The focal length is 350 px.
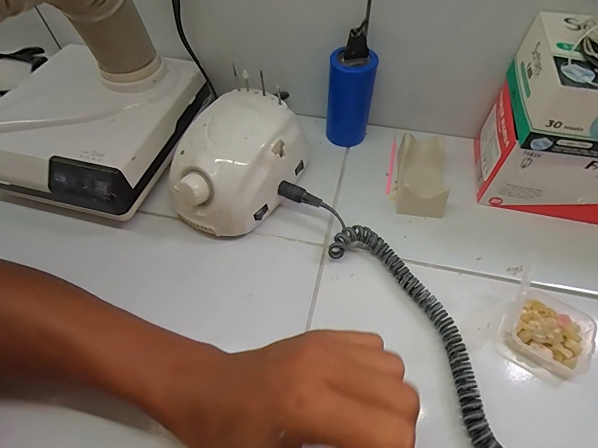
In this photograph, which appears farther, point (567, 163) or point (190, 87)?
point (190, 87)

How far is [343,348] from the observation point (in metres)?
0.202

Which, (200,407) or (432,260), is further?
(432,260)

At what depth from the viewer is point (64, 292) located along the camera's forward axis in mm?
257

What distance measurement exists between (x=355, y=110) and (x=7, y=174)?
34.7cm

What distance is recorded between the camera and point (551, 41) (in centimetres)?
27.6

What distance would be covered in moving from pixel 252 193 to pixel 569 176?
285 millimetres

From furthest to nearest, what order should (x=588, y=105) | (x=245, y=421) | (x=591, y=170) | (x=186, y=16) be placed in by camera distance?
(x=186, y=16) > (x=591, y=170) > (x=588, y=105) > (x=245, y=421)

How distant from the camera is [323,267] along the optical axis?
332 mm

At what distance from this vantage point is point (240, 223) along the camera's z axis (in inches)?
13.12

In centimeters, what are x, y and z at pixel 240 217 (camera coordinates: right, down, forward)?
(-5.6, -0.6, 32.9)

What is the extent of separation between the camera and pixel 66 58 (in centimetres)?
39.4

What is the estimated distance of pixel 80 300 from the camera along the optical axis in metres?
0.255

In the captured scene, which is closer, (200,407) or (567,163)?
(200,407)

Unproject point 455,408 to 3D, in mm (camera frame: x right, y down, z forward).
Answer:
(118, 139, 261)

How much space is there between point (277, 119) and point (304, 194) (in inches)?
3.04

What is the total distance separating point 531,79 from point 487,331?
0.214m

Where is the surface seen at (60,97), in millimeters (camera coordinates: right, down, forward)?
(-234, -124, 340)

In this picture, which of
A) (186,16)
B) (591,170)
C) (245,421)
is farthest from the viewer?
(186,16)

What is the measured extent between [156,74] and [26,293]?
0.237 meters

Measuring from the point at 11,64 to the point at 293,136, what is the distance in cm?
31.2

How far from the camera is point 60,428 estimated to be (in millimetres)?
260

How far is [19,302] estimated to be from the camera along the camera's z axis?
9.55 inches
